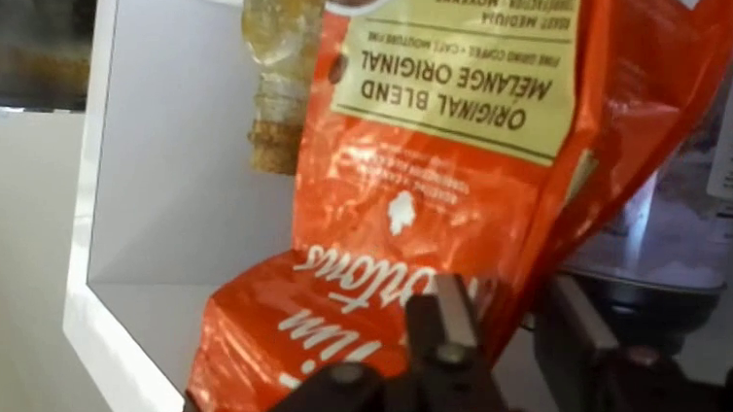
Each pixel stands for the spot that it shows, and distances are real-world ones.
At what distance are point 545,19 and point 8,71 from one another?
0.348m

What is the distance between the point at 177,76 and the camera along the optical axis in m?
0.386

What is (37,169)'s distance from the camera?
1567mm

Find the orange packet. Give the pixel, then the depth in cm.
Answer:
(456, 175), 17.4 cm

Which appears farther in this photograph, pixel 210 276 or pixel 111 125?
pixel 210 276

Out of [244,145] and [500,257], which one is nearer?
[500,257]

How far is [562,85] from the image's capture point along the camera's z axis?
15.8 cm

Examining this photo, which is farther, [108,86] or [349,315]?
[108,86]

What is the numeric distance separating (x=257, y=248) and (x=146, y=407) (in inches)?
6.07

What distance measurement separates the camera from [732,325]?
28.1 cm

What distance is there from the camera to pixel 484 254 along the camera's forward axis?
167 millimetres

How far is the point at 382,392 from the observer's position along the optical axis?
4.51 inches

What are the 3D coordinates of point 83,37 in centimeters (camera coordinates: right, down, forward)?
(-16.4, -9.7, 42.0)

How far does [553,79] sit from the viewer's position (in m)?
0.160

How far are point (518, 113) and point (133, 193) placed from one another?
270mm

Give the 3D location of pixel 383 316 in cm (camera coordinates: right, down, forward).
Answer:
(0.4, 2.8, 18.0)

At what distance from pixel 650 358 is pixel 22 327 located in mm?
1652

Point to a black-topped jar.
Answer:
(679, 205)

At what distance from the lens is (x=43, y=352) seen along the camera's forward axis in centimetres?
137.3
